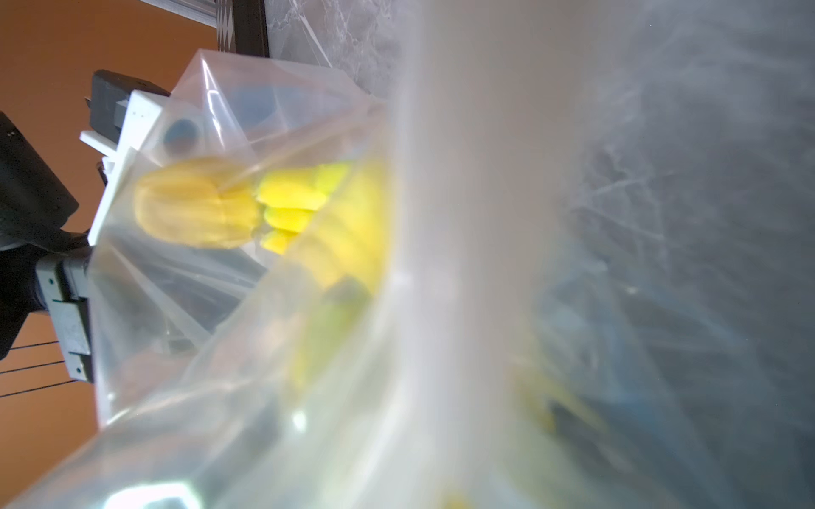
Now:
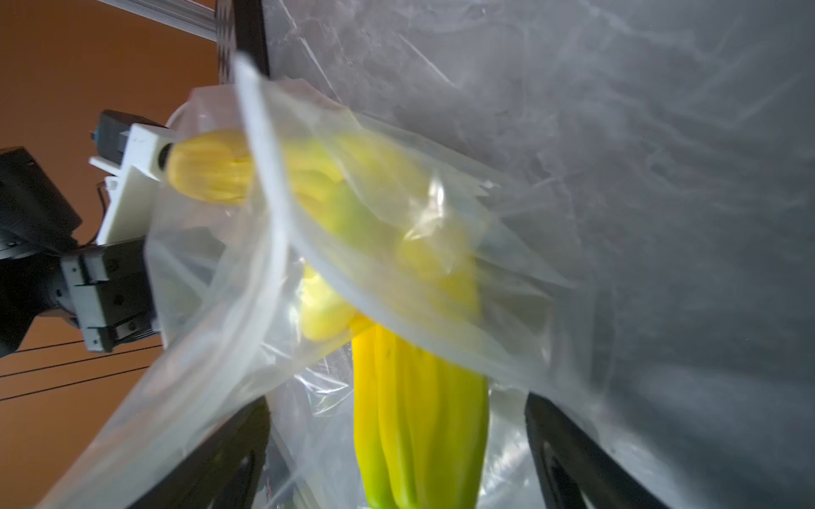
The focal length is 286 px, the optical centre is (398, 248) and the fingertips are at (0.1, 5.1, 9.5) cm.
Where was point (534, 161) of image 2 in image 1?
[601, 156]
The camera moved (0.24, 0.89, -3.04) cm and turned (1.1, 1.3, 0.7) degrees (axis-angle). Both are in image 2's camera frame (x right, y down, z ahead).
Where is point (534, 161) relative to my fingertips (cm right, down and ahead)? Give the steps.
Match in image 1: (601, 156)
Lens distortion: small
With the camera's turn undone = (601, 156) rotated by (-1.1, -1.3, -0.7) degrees = (589, 161)
Shift in x = 589 - 534 = 55 px
Pixels from centre = 589 - 398 = 191 px
Depth = (focal length * move right - pixels from centre * move ahead) / shift = (286 * 0.24 - 191 * (-3.04)) / 55 = (68.64 - (-580.64)) / 55 = 649.28 / 55 = 11.8 cm
Right of the camera ≈ 5.6 cm
Down from the camera ≈ -3.4 cm
From the fingertips = (right, down, depth) - fingertips = (5.6, -3.4, 11.8) - (0.1, 5.1, 9.5) = (5.5, -8.5, 2.3) cm
If I closed now, would that point be between the fingertips? no
